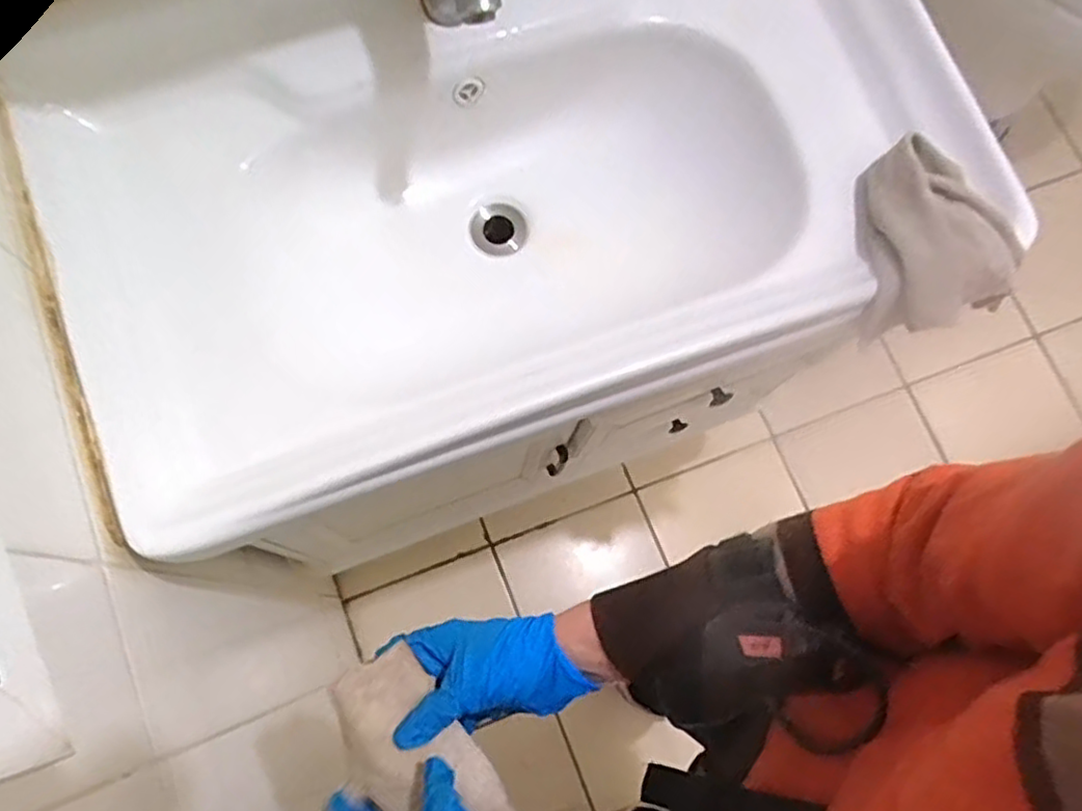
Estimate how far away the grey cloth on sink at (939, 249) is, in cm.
59.9
